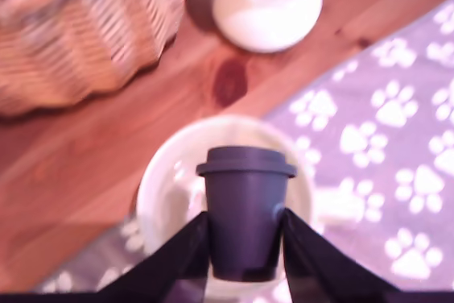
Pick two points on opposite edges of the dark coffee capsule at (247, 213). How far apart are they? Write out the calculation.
Actual span ≈ 4.1 cm
Endpoints: (247, 146), (247, 282)
Span in the image = 282 − 146 = 136 px
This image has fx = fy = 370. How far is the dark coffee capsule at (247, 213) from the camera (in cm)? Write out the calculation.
Distance from the camera = focal length × actual span ÷ span in the image = 370 × 4.1 ÷ 136 = 11.2 cm
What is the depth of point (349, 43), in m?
0.292
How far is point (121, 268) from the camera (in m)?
0.228
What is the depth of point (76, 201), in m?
0.247
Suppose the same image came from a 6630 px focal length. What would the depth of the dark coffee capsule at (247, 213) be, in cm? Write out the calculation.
Distance from the camera = focal length × actual span ÷ span in the image = 6630 × 4.1 ÷ 136 = 199.9 cm
